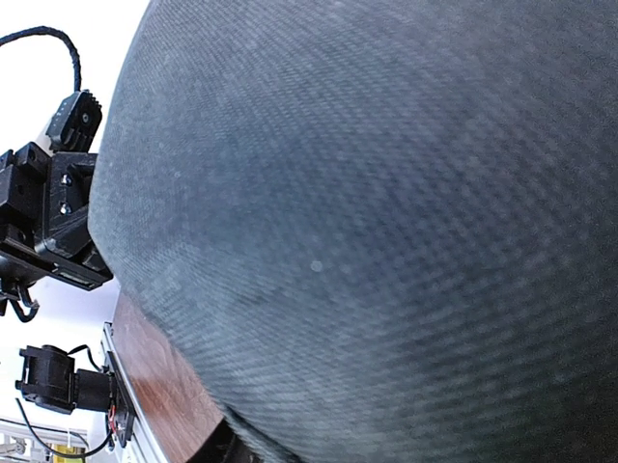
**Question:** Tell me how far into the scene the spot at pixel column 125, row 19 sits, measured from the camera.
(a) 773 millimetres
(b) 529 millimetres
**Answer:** b

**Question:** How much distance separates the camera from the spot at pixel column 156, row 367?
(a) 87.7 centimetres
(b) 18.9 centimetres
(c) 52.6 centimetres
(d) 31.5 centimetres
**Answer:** d

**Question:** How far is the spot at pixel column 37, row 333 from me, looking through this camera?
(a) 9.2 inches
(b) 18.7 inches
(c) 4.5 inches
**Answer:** b

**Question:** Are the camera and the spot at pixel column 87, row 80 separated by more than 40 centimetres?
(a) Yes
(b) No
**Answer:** a

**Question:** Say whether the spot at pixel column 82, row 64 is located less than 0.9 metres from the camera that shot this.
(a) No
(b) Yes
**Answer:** b

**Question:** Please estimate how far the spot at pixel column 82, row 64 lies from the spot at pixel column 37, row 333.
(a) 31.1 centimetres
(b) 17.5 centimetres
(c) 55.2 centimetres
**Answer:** c

